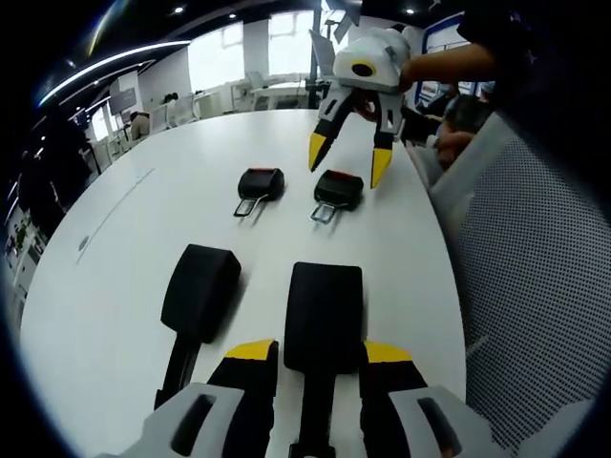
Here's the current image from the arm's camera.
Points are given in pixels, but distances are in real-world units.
How far is the point at (200,143) located from the point at (185,236)? Round it.
roughly 34 cm
The point at (158,327) from the point at (325,256), distance? Round it.
roughly 17 cm
From the camera, how far is the point at (200,143)? Round it.
roughly 41 cm
For the log: distance between the point at (276,181) and the point at (449,316)? Round it.
roughly 24 cm
Taking 40 cm as the threshold, is the point at (276,181) beyond it from the camera?
no
Give me the depth of the point at (158,327). Round it.
roughly 13 cm
Compute the depth of the point at (185,236) in camera coordinates. Round it.
roughly 20 cm
